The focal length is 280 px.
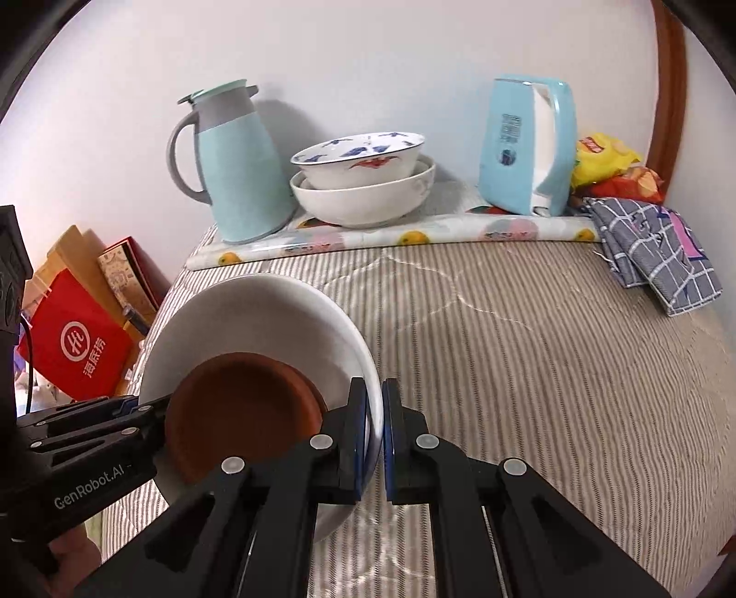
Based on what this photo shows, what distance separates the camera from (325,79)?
32.0cm

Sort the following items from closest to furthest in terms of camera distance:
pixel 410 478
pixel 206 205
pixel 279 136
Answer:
pixel 410 478
pixel 279 136
pixel 206 205

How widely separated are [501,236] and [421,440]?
12.04 inches

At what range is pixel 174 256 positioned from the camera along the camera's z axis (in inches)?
21.79

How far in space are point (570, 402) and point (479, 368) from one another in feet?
0.300

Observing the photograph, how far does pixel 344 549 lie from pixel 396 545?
37 millimetres

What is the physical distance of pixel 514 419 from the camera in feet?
0.637

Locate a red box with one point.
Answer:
(78, 345)

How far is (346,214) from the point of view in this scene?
1.023 ft

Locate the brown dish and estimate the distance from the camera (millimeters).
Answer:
(239, 410), 110 millimeters

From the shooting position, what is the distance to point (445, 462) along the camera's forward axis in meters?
0.068

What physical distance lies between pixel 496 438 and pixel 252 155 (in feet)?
1.368

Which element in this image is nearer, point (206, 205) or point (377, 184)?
point (377, 184)

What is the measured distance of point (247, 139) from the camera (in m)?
0.293

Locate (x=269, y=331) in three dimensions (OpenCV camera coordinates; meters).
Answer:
(-0.054, 0.009, 0.140)

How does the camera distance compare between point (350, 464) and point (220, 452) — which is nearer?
point (350, 464)

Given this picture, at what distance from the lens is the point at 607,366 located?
20.3cm

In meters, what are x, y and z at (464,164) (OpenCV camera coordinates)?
(0.160, -0.262, 0.430)

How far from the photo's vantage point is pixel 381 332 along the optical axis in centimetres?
26.4
